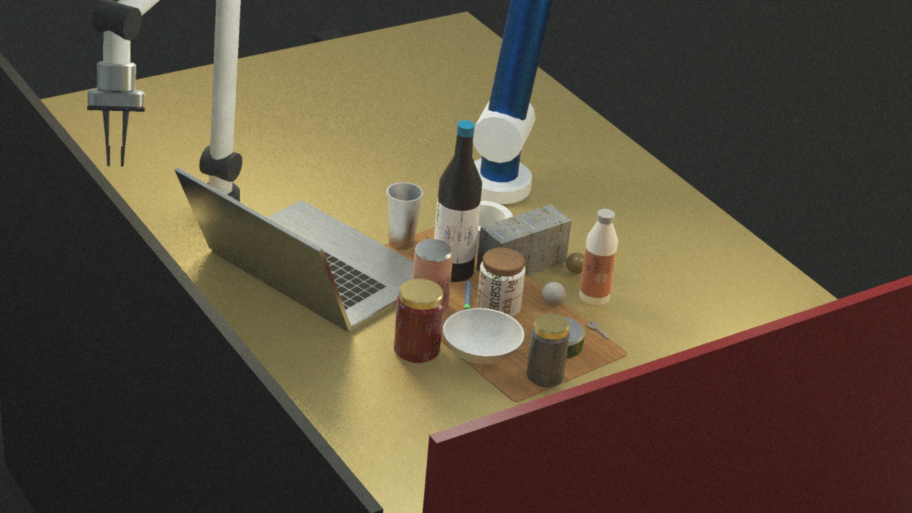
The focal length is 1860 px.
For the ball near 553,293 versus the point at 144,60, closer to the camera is the ball near 553,293.
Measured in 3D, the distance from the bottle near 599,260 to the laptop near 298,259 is 0.53 meters.
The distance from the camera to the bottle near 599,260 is 3.23 meters.
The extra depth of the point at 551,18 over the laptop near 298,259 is 3.23 meters.
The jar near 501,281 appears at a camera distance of 3.17 meters.
